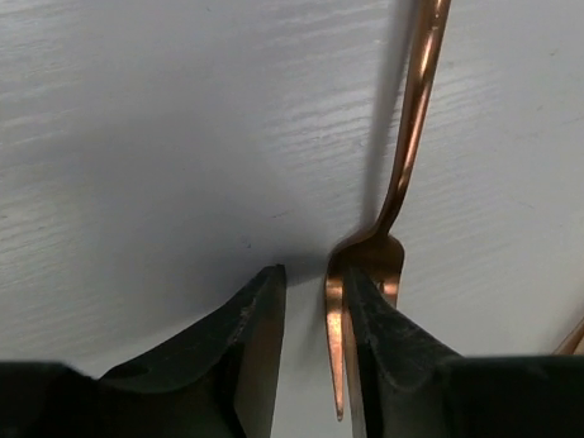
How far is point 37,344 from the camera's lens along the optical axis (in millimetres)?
137

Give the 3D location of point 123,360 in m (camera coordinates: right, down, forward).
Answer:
(-0.049, 0.041, 0.147)

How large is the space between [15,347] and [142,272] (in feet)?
0.125

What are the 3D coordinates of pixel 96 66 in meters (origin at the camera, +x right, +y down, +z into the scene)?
(-0.042, -0.033, 0.110)

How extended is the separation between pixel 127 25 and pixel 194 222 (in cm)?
5.0

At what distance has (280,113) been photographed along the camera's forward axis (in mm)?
127

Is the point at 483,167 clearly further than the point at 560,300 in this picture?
No

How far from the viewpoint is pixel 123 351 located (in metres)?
0.146

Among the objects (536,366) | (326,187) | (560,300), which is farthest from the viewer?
(560,300)

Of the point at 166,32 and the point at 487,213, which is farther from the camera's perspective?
the point at 487,213

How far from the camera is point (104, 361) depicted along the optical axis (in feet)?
0.477

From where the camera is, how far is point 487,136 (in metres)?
0.148

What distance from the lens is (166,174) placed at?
125 millimetres

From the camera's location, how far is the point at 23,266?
12.6cm

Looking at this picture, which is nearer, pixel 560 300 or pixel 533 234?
pixel 533 234

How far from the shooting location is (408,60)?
0.426 feet

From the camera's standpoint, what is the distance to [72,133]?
11.5 centimetres

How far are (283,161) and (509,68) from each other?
0.072 metres

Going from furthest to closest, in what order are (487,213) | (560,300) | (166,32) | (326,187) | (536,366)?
(560,300) → (487,213) → (326,187) → (166,32) → (536,366)

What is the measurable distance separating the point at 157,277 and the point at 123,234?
1.6cm

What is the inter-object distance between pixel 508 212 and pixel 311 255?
0.072 m

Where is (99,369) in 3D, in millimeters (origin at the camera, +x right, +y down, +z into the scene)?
(-55, 43, 146)

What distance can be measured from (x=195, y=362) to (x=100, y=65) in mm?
70
